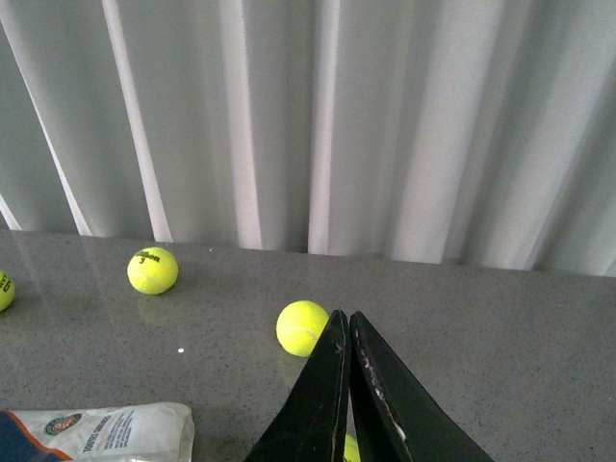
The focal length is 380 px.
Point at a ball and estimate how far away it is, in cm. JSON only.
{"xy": [152, 267], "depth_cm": 53.1}
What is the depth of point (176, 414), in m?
0.34
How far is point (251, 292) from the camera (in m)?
0.58
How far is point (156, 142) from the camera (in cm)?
57.7
